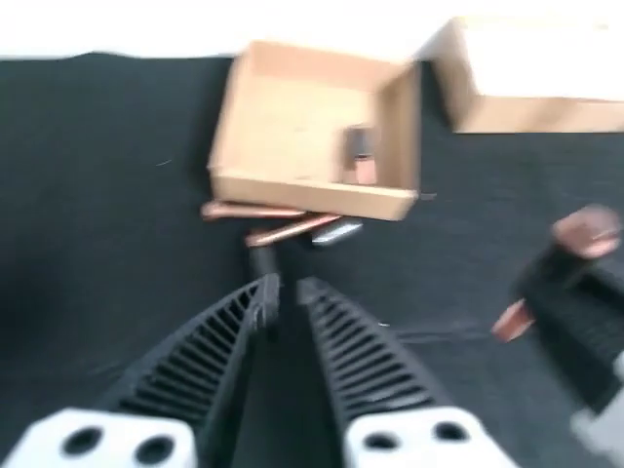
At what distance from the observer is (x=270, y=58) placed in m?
0.393

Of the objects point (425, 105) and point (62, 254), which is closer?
point (62, 254)

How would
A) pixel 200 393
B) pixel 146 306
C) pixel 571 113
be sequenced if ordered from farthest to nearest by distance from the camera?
pixel 571 113 → pixel 146 306 → pixel 200 393

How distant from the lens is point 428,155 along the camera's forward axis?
40.1 centimetres

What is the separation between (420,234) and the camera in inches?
14.42

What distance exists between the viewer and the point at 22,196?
12.62 inches

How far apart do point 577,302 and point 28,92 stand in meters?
0.398

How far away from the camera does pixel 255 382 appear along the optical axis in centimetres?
29.4

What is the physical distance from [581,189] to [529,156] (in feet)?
0.181

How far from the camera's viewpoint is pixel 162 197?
341 mm

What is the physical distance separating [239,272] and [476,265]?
19.2cm

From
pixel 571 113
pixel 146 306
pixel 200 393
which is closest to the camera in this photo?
pixel 200 393

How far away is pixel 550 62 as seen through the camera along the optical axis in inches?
17.30

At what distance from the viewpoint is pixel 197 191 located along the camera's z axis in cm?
34.8

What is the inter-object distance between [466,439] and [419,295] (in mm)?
278

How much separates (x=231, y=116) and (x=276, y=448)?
0.787ft

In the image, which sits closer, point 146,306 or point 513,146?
point 146,306

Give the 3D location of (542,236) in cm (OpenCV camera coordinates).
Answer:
(20.7, 0.7, 38.5)

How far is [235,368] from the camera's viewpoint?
9.5cm

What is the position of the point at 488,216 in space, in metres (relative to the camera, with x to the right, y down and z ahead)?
(0.161, -0.010, 0.385)

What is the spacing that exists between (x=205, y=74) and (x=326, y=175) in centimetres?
14.4

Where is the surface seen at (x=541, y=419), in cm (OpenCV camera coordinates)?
(17.1, 13.7, 31.9)

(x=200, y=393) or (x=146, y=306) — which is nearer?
(x=200, y=393)
